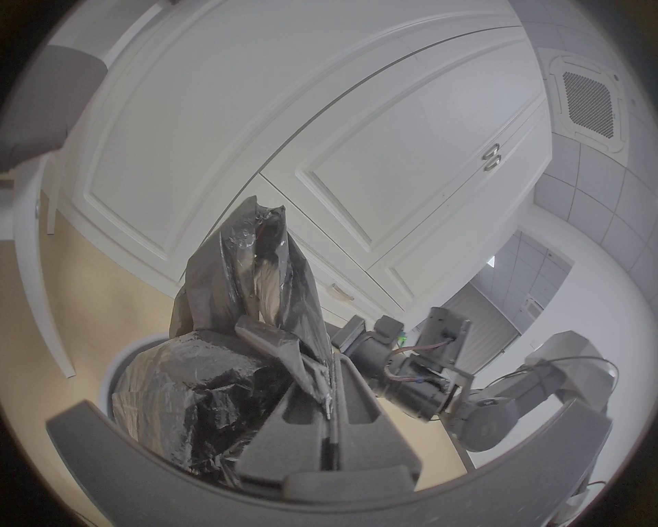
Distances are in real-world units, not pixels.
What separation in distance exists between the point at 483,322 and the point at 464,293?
1.176 m

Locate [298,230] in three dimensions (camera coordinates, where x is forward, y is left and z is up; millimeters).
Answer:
(404, 68, 78)

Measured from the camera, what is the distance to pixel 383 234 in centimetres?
48.0

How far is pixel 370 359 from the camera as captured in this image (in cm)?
19.7

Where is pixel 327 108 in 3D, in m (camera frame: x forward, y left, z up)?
(0.271, 0.002, 0.296)

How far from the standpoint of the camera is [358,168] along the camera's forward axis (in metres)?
0.358

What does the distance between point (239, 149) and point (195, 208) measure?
6.01 inches

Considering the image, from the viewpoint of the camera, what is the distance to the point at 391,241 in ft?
1.648

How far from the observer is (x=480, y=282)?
14.273ft

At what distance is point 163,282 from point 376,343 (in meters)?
0.538

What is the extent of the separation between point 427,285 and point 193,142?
0.877 meters

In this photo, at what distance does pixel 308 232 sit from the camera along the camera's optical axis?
16.27 inches

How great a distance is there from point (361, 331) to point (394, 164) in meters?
0.372

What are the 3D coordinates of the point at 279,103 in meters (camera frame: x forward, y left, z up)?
(0.246, 0.087, 0.290)

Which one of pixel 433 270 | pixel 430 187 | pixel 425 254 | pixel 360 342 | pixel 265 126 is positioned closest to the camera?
pixel 360 342

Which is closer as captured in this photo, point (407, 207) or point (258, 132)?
point (258, 132)

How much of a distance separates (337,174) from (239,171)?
200mm

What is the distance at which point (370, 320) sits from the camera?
28.15 inches

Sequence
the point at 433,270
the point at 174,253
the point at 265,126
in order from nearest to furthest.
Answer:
1. the point at 265,126
2. the point at 174,253
3. the point at 433,270

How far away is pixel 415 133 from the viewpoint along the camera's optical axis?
1.091 ft

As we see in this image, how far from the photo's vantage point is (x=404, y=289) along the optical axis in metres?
0.659

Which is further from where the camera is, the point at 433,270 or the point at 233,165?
the point at 433,270
